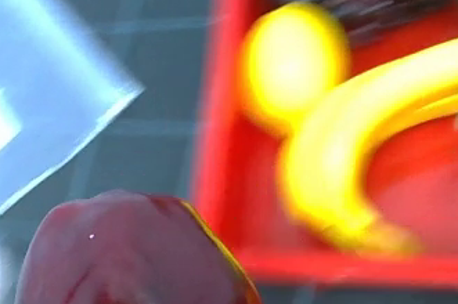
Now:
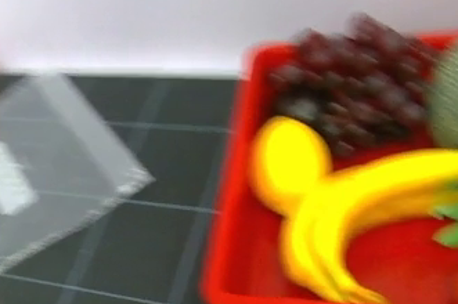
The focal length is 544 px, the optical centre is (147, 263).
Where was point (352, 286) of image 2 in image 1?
[369, 222]
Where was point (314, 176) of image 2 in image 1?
[322, 82]
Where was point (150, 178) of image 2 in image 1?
[139, 88]
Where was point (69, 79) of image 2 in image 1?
out of view
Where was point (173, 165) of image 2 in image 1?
[164, 73]
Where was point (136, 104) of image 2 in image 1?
out of view
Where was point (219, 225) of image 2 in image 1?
[206, 164]
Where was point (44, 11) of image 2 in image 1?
out of view
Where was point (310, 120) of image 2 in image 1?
out of view
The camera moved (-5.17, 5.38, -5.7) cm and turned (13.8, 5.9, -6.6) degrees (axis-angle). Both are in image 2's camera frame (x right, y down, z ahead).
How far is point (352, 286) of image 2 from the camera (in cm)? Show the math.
Same point in image 1: (369, 222)
Lens distortion: small
Without the rotation = (369, 222) rotated by (-13.8, -5.9, 6.6) degrees = (305, 375)
Shift in y = 375 - 286 = 89 px
Pixels from centre = 375 - 263 = 112 px
Depth = (focal length * move down - pixels from centre * move ahead) / shift = (544 * 5.38 - 112 * (-5.7)) / 89 = (2926.72 - (-638.4)) / 89 = 3565.12 / 89 = 40.1 cm
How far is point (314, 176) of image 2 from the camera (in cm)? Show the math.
Same point in image 1: (322, 82)
Lens distortion: small
Without the rotation = (322, 82) rotated by (-13.8, -5.9, 6.6) degrees = (267, 238)
Shift in y = 238 - 176 = 62 px
Pixels from centre = 238 - 263 = -25 px
Depth = (focal length * move down - pixels from centre * move ahead) / shift = (544 * 5.38 - (-25) * (-5.7)) / 62 = (2926.72 - 142.5) / 62 = 2784.22 / 62 = 44.9 cm
